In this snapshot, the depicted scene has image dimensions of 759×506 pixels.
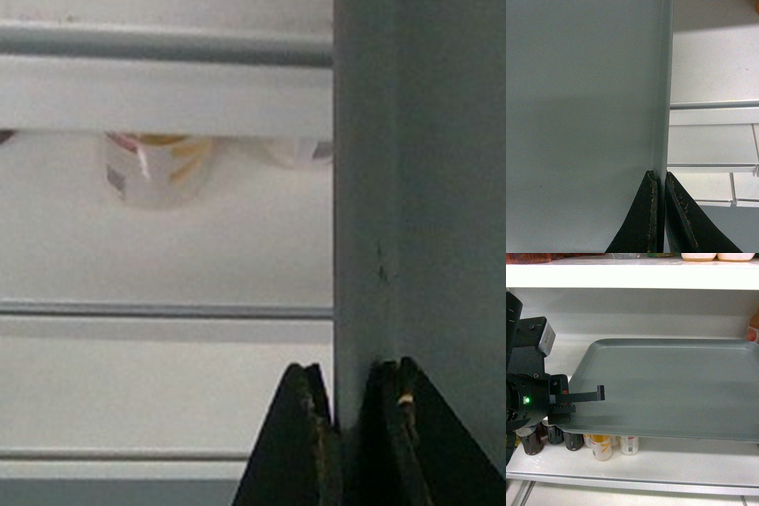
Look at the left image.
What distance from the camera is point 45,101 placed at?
10.15 inches

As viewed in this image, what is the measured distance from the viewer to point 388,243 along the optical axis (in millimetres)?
114

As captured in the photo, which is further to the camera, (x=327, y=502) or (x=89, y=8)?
(x=89, y=8)

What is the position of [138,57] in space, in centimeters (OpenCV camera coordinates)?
(-3.1, -5.3, 25.4)

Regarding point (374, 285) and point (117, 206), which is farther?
point (117, 206)

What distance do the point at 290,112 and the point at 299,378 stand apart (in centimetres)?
17.9

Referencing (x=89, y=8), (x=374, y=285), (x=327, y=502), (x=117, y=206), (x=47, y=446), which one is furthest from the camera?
(x=47, y=446)

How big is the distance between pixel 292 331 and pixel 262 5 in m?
0.318

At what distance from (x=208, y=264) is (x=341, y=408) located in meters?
0.446

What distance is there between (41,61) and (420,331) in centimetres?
16.4

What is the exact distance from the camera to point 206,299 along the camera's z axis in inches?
20.98

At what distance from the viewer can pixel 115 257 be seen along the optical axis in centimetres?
53.4

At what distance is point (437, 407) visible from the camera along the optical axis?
0.292ft

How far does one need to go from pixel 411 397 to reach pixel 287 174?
47.1cm

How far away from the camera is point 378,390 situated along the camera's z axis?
93mm

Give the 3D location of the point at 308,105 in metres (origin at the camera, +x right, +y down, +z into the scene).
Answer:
(0.016, -0.041, 0.262)

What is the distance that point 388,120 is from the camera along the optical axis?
0.408 ft

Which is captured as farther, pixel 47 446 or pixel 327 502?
pixel 47 446

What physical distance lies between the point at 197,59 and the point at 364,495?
18.0cm

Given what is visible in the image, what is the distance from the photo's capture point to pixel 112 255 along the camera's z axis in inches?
21.03

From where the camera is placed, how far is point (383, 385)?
0.092 metres

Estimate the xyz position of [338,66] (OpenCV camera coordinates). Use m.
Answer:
(0.010, -0.022, 0.108)

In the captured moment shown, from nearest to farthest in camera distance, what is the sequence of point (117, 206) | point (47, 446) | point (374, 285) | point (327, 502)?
point (327, 502) → point (374, 285) → point (117, 206) → point (47, 446)
